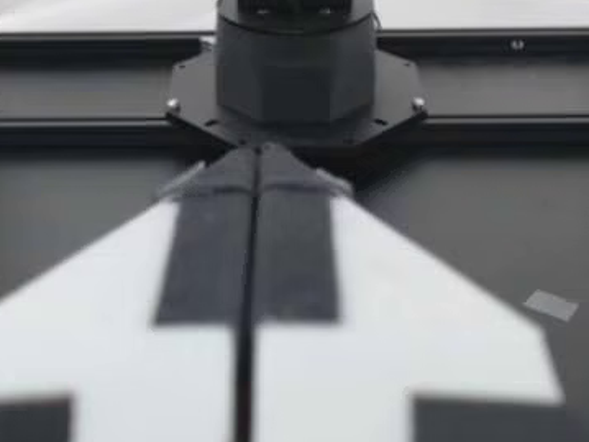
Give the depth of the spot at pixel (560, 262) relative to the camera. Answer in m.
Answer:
0.685 metres
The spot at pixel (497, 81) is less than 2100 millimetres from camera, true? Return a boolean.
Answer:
true
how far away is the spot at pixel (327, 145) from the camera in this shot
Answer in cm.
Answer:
74.6 centimetres
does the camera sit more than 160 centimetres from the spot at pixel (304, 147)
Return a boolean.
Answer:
false
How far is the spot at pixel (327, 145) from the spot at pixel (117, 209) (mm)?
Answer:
157 millimetres
